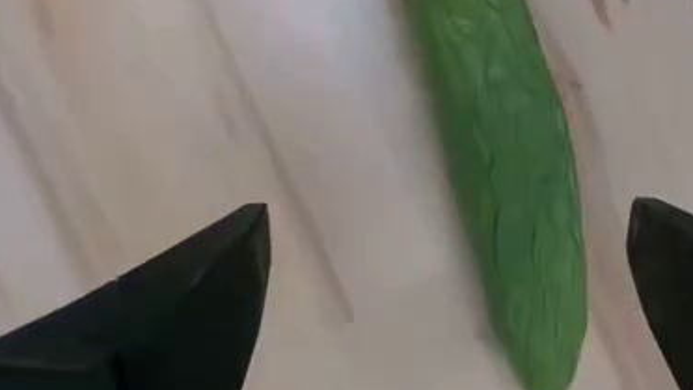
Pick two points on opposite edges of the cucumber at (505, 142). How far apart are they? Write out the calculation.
Actual size ≈ 3.9 cm
Endpoints: (446, 158), (567, 126)
Apparent size = √((567 - 446)² + (158 - 126)²) = 125 px
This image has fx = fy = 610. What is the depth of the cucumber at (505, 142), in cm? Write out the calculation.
Depth = focal length × actual size / apparent size = 610 × 3.9 / 125 = 19.0 cm
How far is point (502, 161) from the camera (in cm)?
18.4
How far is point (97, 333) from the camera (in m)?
0.06
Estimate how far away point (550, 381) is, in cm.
19.3
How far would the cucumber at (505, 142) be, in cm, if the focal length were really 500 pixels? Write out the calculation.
Depth = focal length × actual size / apparent size = 500 × 3.9 / 125 = 15.6 cm
